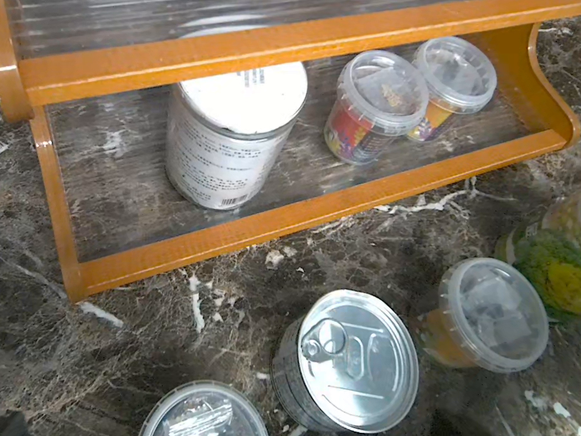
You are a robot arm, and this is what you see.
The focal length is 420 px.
What's the distance to point (469,264) from the camera position?
A: 1548 mm
B: 527 mm
C: 903 mm
D: 307 mm
D
I wonder if point (562,133) is further away from the camera than point (199,354).
A: No
B: Yes
B
What depth would a depth sensor at the camera report for point (283,401)?
A: 132 mm
B: 194 mm
C: 287 mm
C
farther from camera: point (511,158) than point (406,405)?
A: No
B: Yes
B
